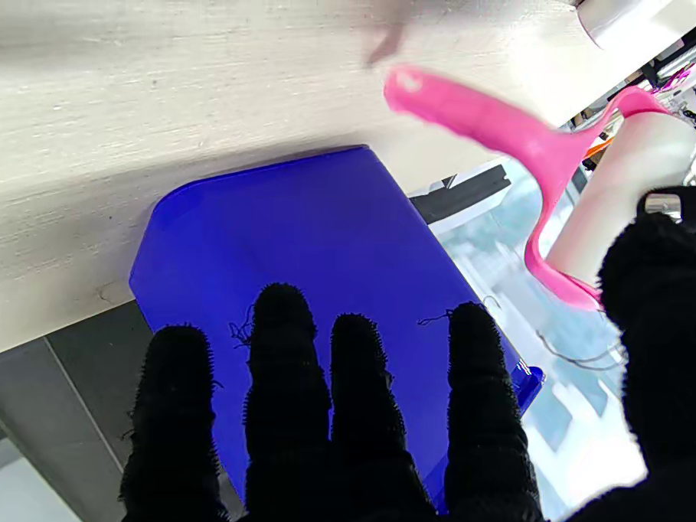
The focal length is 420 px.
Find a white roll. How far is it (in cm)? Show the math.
Location: (645, 163)
Endpoints: (580, 280), (671, 116)
Apparent span = √((671 − 580)² + (280 − 116)²) = 188 px
Physical span ≈ 10.0 cm
Distance = focal length × physical span / apparent span = 420 × 10.0 / 188 = 22.3 cm
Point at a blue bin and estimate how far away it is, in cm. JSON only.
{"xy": [308, 223], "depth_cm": 27.1}
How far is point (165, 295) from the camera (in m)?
0.282
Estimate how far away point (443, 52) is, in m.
0.289
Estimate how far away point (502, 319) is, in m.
0.780
